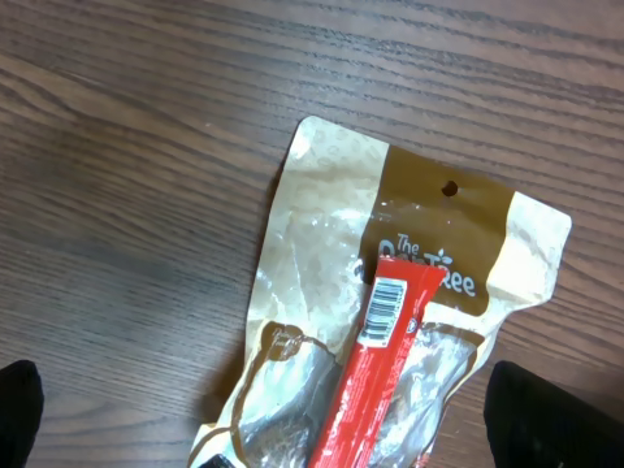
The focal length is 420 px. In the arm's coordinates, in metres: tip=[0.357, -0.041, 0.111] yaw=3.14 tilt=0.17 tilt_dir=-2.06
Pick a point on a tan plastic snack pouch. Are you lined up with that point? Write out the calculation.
Tan plastic snack pouch: at (369, 200)
Where the gripper would land: (236, 231)
Gap right in the image ≈ 0.062 m
Gap up in the image ≈ 0.017 m
Image right, in the arm's axes = (cos(yaw), sin(yaw)) = (cos(3.14), sin(3.14)) = (-1.000, 0.002)
Image up, in the arm's axes = (-sin(yaw), cos(yaw)) = (-0.002, -1.000)
Move = gap right × image right + gap up × image up = 0.062 × (-1.000, 0.002) + 0.017 × (-0.002, -1.000) = (-0.062, -0.017) m
New position = tip + move = (0.357, -0.041) + (-0.062, -0.017) = (0.295, -0.058) m
Distance to move = √((-0.062)² + (-0.017)²) = 0.064 m
Lined up (within 0.02 m)? 0.064 ≥ 0.02, so no
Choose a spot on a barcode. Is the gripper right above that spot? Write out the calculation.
Barcode: at (390, 287)
Where the gripper would land: (236, 231)
Gap right in the image ≈ 0.068 m
Gap up in the image ≈ -0.018 m
Image right, in the arm's axes = (cos(yaw), sin(yaw)) = (cos(3.14), sin(3.14)) = (-1.000, 0.002)
Image up, in the arm's axes = (-sin(yaw), cos(yaw)) = (-0.002, -1.000)
Move = gap right × image right + gap up × image up = 0.068 × (-1.000, 0.002) + (-0.018) × (-0.002, -1.000) = (-0.068, 0.018) m
New position = tip + move = (0.357, -0.041) + (-0.068, 0.018) = (0.289, -0.023) m
Distance to move = √((-0.068)² + 0.018²) = 0.070 m
Lined up (within 0.02 m)? 0.070 ≥ 0.02, so no
